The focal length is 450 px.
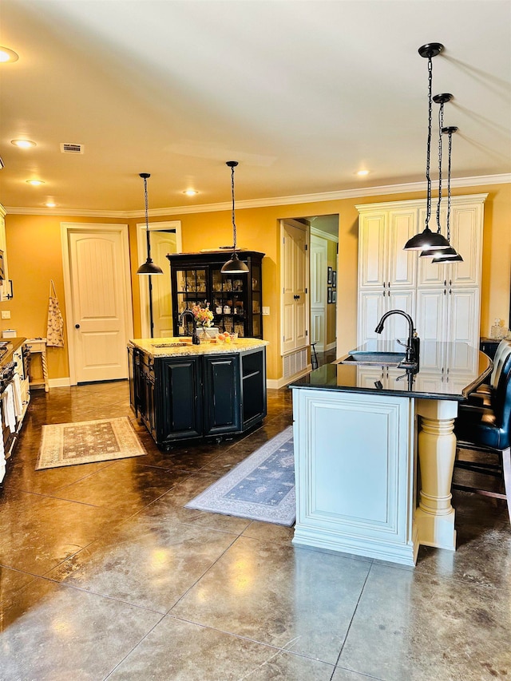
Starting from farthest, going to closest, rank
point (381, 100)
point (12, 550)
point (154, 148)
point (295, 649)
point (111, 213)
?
point (111, 213) > point (154, 148) > point (381, 100) > point (12, 550) > point (295, 649)

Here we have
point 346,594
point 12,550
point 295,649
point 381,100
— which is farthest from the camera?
point 381,100

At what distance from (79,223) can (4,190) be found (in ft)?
4.84

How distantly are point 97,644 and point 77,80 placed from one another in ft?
9.77

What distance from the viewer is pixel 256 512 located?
2891 millimetres

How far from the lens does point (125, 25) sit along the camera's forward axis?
2.16 m

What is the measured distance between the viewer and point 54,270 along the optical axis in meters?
6.92

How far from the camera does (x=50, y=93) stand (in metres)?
2.89

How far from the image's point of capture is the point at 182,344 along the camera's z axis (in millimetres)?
4480

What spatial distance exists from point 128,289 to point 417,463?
19.6ft

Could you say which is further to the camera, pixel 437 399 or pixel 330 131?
pixel 330 131

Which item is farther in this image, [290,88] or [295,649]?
[290,88]

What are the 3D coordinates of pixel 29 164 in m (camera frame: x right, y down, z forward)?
(-2.27, -1.76, 4.49)

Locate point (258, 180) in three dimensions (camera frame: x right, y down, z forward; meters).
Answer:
(0.03, -1.88, 5.28)

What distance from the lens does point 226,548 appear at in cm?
248

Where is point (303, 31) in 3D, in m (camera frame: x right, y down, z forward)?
(0.24, -1.56, 2.26)

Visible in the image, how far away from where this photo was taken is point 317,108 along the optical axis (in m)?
3.23

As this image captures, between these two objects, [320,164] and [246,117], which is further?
[320,164]

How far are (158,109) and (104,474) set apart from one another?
2790mm

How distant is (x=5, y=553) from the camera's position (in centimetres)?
249

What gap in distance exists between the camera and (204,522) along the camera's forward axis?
9.09ft

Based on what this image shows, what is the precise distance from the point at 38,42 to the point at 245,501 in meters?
2.93

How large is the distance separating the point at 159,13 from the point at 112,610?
273cm
